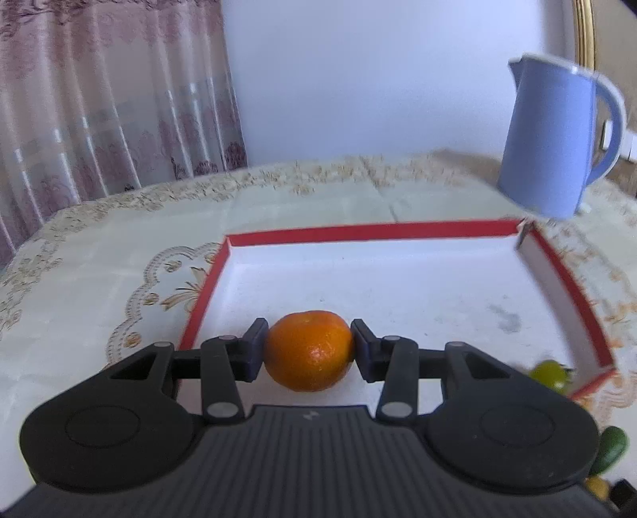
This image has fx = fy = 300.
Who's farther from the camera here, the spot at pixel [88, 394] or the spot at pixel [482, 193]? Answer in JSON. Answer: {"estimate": "spot at pixel [482, 193]"}
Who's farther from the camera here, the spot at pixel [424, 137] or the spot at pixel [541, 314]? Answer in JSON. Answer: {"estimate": "spot at pixel [424, 137]"}
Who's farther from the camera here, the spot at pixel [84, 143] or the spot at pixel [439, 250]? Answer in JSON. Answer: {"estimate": "spot at pixel [84, 143]"}
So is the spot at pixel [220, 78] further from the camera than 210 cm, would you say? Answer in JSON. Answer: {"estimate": false}
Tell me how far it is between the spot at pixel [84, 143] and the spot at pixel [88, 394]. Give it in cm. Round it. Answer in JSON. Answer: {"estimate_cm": 88}
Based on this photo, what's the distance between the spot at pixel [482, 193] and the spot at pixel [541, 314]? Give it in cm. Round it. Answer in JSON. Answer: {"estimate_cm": 24}
